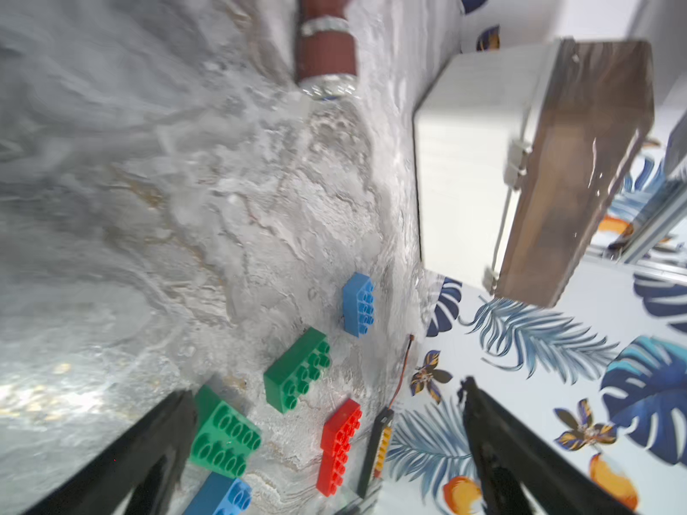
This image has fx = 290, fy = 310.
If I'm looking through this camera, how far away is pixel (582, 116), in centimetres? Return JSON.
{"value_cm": 27.7}
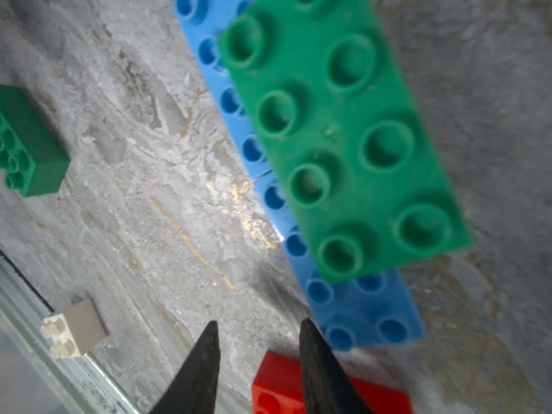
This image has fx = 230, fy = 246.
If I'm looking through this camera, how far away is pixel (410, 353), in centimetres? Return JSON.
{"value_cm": 9.7}
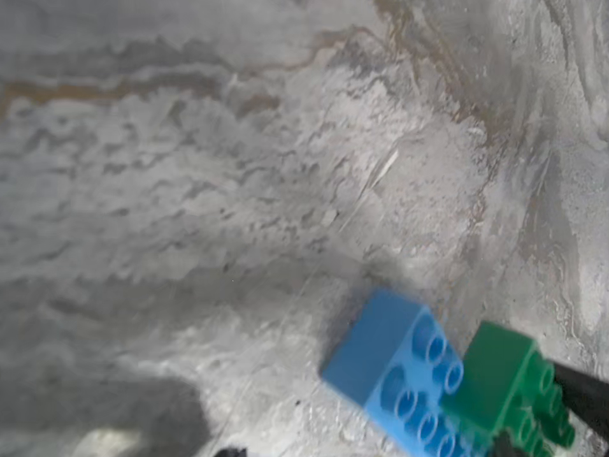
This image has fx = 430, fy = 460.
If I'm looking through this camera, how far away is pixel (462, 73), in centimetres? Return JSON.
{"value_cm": 13.8}
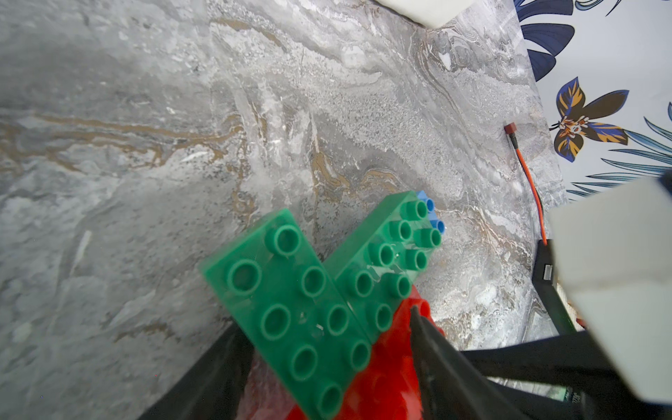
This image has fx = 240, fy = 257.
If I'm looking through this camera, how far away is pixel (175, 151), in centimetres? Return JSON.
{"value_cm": 9.4}
